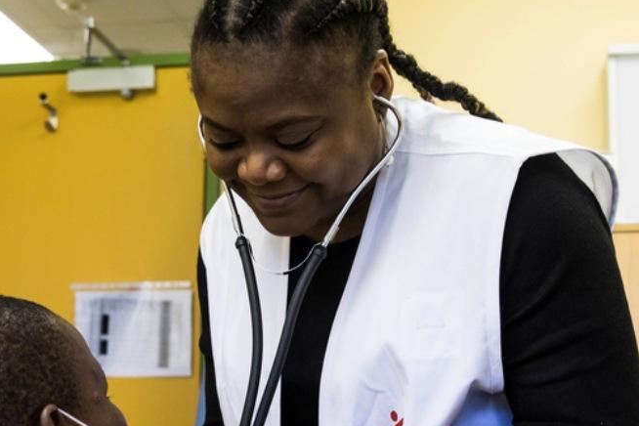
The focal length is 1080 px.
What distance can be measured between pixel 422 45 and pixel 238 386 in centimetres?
175

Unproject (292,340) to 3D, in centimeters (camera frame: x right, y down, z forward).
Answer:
(-3, 12, 102)

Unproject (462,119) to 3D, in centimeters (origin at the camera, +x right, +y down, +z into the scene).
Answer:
(13, -9, 103)

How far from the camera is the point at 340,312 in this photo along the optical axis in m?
0.98

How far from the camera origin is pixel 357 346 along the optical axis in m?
0.94

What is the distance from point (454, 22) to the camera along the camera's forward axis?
264 cm

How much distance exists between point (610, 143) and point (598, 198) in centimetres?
159

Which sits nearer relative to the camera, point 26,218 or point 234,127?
point 234,127

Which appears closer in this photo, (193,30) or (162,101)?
(193,30)

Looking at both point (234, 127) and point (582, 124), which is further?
point (582, 124)

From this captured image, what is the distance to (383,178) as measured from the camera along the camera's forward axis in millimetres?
1008

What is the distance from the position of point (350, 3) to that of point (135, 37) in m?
1.88

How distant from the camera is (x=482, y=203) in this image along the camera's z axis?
924 millimetres

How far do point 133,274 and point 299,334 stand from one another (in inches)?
63.4

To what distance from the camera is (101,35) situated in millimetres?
2626

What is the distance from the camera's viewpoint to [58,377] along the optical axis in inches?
36.7

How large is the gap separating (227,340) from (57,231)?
65.3 inches

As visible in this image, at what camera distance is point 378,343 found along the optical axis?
36.4 inches

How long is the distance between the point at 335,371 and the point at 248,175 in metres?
0.19

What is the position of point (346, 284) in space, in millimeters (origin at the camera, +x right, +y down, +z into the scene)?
(25, 67, 1001)

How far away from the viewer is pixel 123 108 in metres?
2.65
